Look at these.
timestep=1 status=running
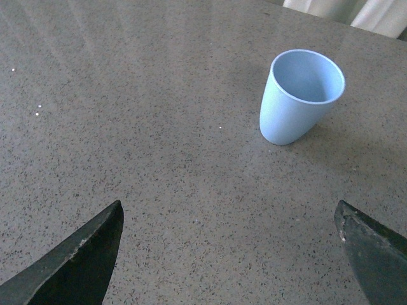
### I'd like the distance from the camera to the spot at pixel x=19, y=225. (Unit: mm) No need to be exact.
280

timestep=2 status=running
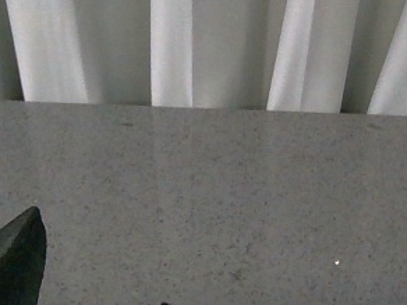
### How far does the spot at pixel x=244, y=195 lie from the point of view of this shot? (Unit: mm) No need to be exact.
530

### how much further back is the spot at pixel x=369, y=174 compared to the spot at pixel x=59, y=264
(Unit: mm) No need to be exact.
91

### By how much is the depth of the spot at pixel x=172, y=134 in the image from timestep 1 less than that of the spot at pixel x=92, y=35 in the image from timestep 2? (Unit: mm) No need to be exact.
271

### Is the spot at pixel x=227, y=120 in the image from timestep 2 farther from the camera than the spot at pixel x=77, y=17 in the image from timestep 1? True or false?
true

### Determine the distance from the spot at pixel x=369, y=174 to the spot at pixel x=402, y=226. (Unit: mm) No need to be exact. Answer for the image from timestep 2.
74

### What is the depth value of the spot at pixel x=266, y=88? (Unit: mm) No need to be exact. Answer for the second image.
656

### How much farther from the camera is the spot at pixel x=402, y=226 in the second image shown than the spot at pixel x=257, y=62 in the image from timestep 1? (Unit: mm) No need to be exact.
74

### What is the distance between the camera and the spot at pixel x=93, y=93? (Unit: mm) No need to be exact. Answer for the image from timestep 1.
376

